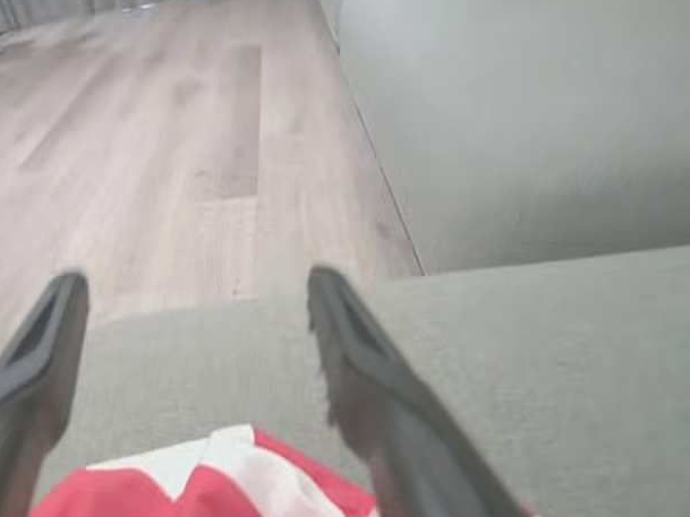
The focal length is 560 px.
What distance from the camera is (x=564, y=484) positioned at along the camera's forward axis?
0.873 ft

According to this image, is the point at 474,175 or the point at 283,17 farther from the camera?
the point at 283,17

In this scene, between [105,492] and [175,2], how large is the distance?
3.555m

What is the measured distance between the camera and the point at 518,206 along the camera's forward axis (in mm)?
587

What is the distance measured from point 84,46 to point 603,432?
9.627 feet

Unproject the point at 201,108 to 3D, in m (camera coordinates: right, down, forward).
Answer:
(-0.451, -0.485, 1.711)

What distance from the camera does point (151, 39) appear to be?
2545 millimetres

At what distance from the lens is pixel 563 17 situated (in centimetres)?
82.8

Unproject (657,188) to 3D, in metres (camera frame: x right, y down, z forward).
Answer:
(0.268, -0.063, 0.563)

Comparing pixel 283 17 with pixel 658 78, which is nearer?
pixel 658 78

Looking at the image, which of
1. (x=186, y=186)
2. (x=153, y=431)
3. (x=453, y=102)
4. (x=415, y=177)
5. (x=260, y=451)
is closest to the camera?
(x=260, y=451)

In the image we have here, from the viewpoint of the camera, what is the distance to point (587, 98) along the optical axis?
2.088 feet

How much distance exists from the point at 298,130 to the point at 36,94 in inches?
50.57

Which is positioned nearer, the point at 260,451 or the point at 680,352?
the point at 260,451

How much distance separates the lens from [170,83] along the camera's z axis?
195.5cm

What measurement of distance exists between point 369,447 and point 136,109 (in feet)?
6.249

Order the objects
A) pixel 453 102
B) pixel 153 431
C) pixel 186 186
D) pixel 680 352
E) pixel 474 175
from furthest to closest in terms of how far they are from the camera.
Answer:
pixel 186 186, pixel 453 102, pixel 474 175, pixel 680 352, pixel 153 431

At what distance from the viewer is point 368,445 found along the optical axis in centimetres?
8.4

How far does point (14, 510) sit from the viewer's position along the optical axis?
6.2cm

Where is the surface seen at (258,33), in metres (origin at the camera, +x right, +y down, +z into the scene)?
(-0.362, -0.980, 2.354)

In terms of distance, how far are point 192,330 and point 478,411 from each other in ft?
0.592

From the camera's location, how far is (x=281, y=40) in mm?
2228

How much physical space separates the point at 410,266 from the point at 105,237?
640 millimetres
